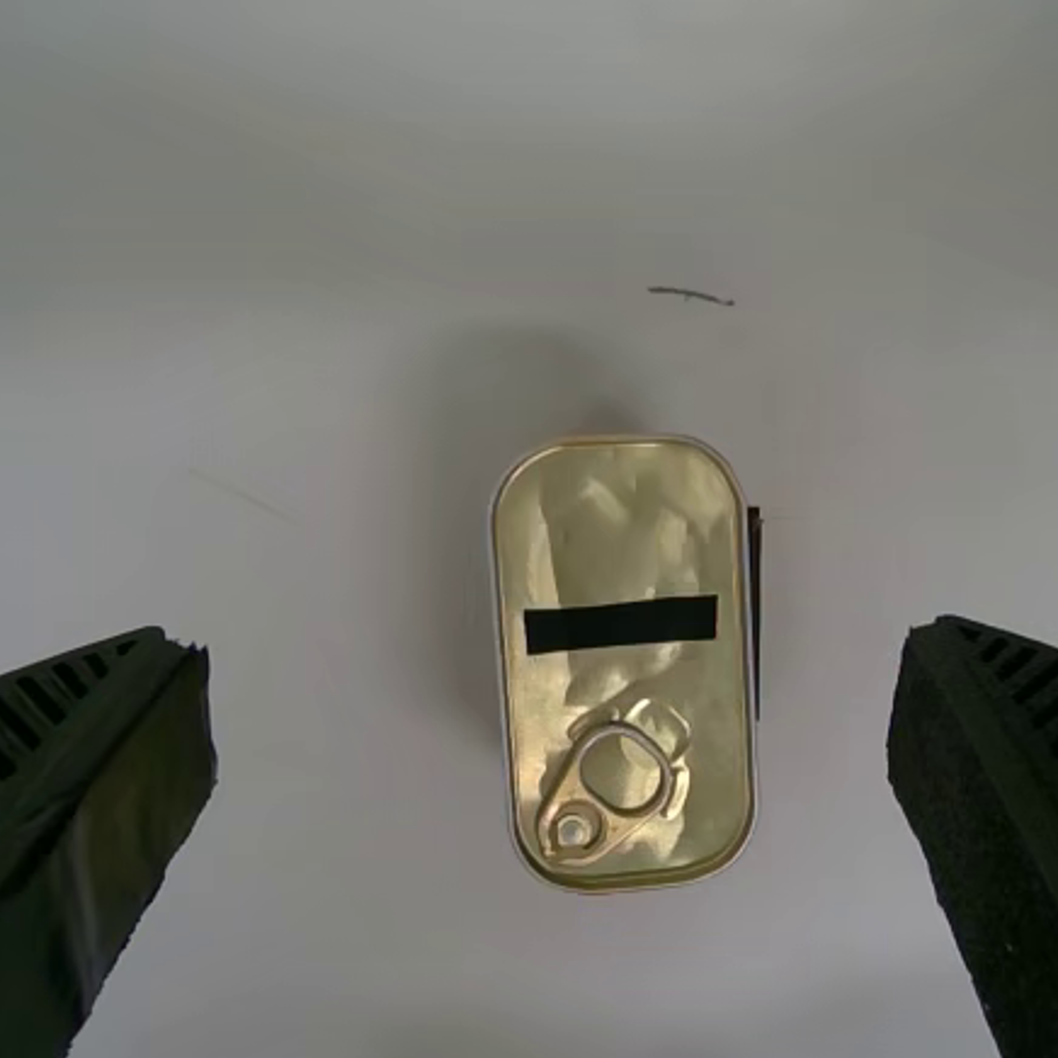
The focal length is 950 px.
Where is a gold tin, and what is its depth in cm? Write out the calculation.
Position in the image: (619, 532)
Opposite edges: (613, 437), (639, 885)
Apparent span = √((639 - 613)² + (885 - 437)²) = 449 px
Real span ≈ 9.6 cm
Distance from the camera = focal length × real span / apparent span = 950 × 9.6 / 449 = 20.3 cm
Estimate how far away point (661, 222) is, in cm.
24.7
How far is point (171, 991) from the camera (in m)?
0.244
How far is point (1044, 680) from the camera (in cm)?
10.1
